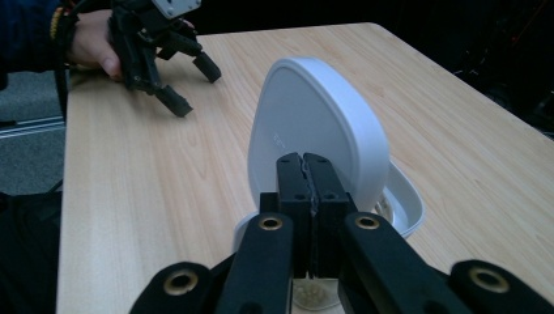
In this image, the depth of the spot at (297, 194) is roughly 8.3 centimeters.
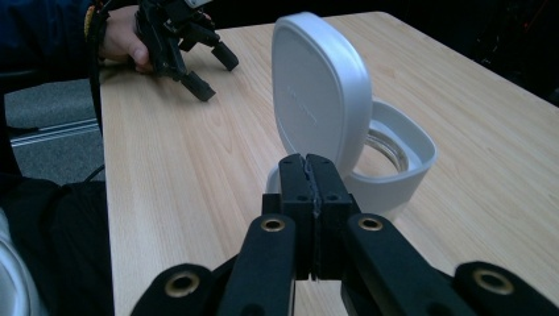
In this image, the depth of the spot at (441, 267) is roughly 24.2 centimeters.
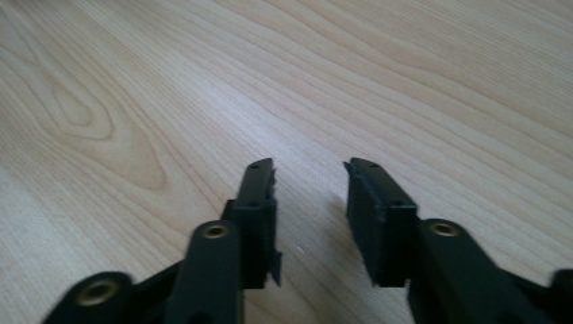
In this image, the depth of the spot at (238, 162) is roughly 12.5 centimeters.
